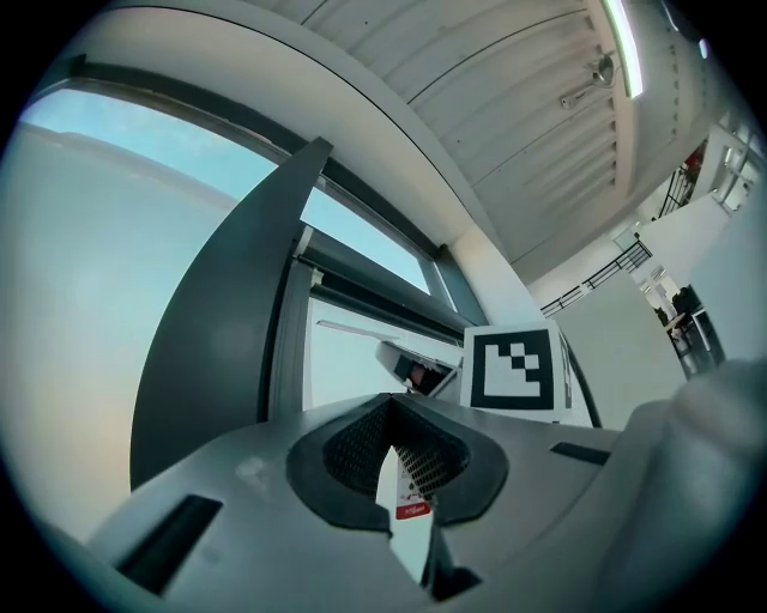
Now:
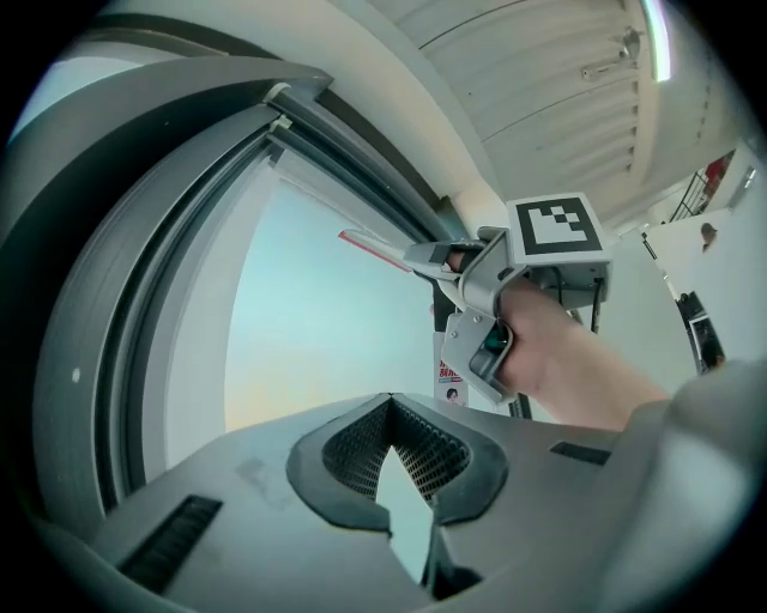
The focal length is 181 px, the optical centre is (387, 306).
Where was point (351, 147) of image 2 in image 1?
[373, 282]
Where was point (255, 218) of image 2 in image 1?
[306, 354]
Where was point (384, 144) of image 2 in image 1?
[383, 205]
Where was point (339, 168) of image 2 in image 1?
[365, 304]
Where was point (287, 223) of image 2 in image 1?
[327, 347]
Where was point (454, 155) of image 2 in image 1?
[448, 207]
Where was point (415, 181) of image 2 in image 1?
[414, 234]
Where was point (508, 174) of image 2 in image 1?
[499, 210]
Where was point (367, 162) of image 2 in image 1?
[385, 290]
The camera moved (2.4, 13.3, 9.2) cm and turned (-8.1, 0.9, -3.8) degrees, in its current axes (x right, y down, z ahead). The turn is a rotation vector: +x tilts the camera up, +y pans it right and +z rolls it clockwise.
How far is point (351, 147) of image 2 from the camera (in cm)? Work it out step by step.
In image 1: (373, 282)
Lens distortion: too large to triangulate
Depth: about 19.8 cm
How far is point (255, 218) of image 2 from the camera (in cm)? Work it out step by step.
In image 1: (306, 354)
Lens distortion: too large to triangulate
Depth: about 17.5 cm
